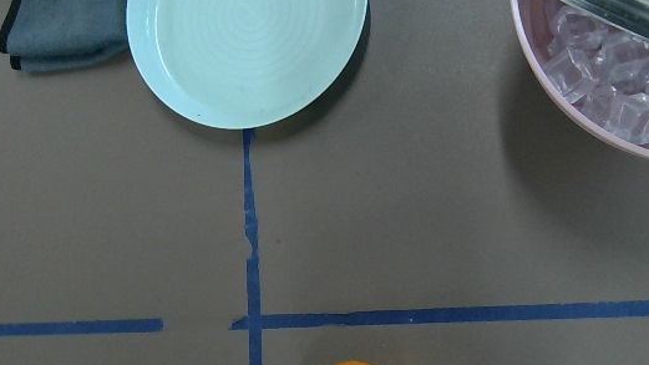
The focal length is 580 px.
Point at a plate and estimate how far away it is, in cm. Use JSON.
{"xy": [247, 4], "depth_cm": 43.7}
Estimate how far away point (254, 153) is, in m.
0.43
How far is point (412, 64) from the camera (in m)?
0.41
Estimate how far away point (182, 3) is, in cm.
44.7
